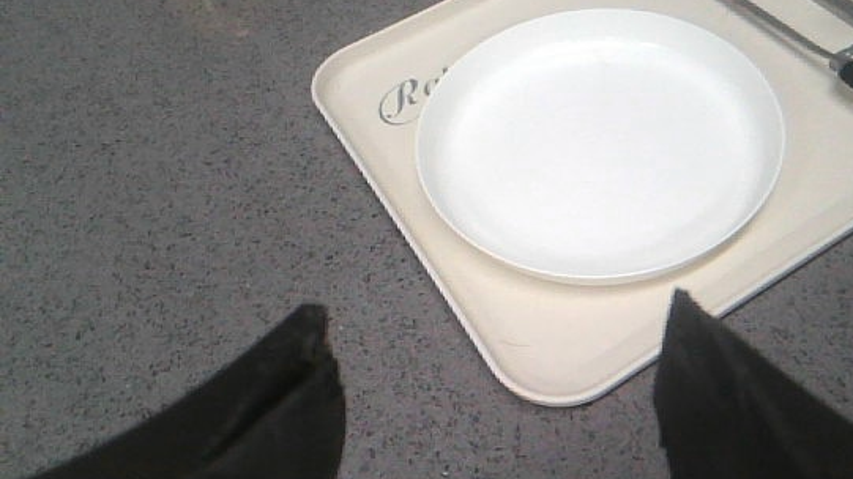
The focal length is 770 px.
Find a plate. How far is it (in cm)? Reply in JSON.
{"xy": [601, 144], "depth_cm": 40.6}
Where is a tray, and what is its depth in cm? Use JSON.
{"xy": [558, 344], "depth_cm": 33.8}
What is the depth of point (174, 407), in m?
0.081
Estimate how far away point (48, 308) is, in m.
0.386
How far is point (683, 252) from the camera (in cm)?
35.4
